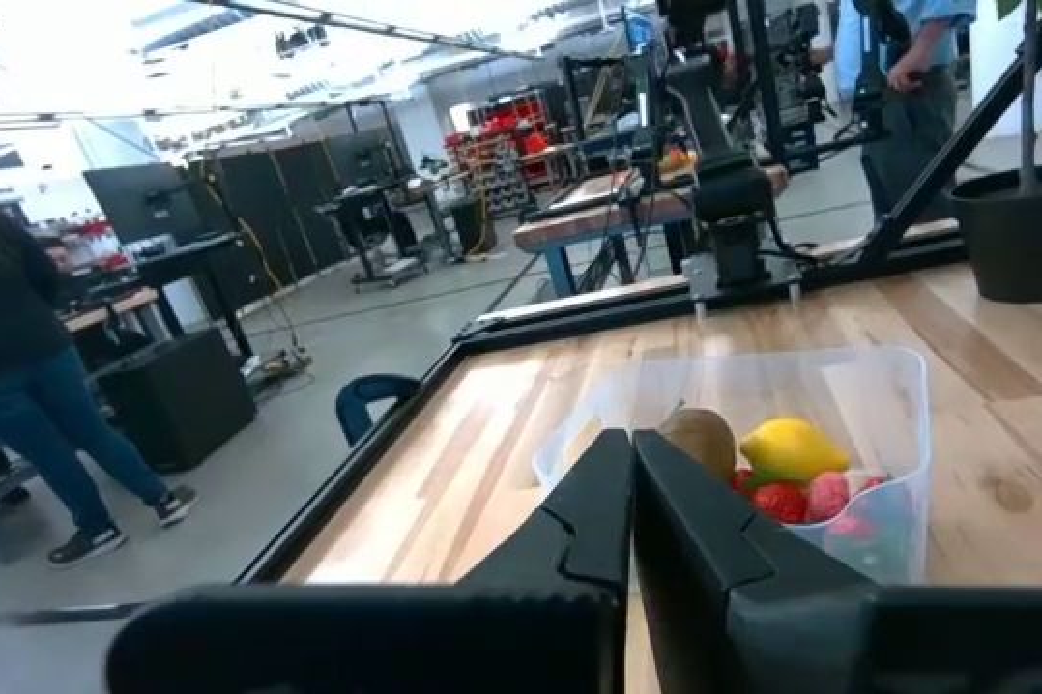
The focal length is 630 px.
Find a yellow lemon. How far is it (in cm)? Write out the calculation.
Position in the image: (791, 453)
Edges: (741, 449), (841, 449)
Apparent size = 841 - 741 = 100 px
True size ≈ 6.0 cm
Distance = focal length * true size / apparent size = 630 * 6.0 / 100 = 37.8 cm
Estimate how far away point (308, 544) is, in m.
0.49
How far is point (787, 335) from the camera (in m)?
0.65
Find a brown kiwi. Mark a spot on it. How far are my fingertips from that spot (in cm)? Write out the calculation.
Where the fingertips would meet: at (641, 463), depth ≈ 11.0 cm
Brown kiwi: at (696, 428), depth ≈ 36.6 cm
Ahead = object depth - fingertip depth = 36.6 - 11.0 = 25.6 cm
Right of the fingertips ≈ 5.6 cm
Down from the fingertips ≈ 2.4 cm
Total distance = sqrt(ahead^2 + right^2 + down^2) = sqrt(25.6^2 + 5.6^2 + 2.4^2) = 26.3 cm
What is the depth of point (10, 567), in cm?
241.3
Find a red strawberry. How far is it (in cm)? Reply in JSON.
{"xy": [778, 499], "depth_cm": 35.0}
